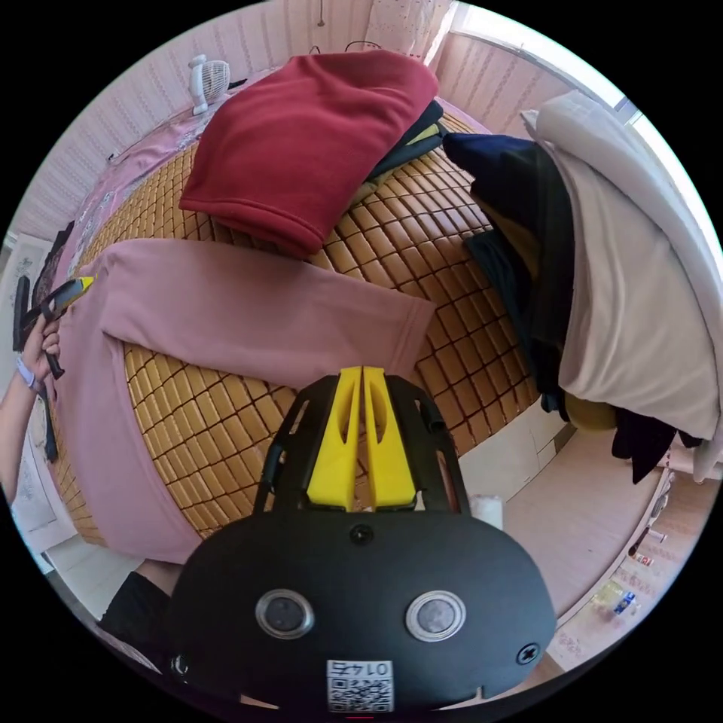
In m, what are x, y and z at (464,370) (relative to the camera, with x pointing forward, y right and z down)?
(0.218, 0.112, 0.002)

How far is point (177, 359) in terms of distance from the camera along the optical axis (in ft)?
0.729

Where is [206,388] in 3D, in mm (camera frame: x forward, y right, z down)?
(221, -194, 25)

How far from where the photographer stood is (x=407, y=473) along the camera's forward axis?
0.065 metres

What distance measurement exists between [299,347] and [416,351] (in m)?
0.124

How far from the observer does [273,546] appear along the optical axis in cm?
4.0

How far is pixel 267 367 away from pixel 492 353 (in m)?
0.255

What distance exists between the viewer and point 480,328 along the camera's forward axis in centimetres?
22.2

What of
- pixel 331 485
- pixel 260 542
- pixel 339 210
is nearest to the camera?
pixel 260 542

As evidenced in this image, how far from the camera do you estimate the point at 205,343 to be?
217mm

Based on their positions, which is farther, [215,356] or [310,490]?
[215,356]

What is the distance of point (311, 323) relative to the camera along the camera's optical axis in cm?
22.0

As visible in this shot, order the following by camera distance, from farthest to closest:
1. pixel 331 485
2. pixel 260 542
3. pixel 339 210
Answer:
pixel 339 210 → pixel 331 485 → pixel 260 542

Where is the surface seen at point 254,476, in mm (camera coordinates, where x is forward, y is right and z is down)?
(213, -128, 127)

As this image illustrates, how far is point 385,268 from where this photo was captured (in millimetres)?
225

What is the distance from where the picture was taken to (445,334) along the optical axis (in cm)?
22.0

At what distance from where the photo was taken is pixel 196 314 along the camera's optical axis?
8.53 inches

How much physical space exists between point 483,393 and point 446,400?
0.155 feet

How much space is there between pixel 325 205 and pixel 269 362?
0.172 m

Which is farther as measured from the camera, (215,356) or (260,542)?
(215,356)

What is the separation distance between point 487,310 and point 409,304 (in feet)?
0.325

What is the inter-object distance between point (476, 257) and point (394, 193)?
142 mm

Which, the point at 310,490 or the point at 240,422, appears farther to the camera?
the point at 240,422
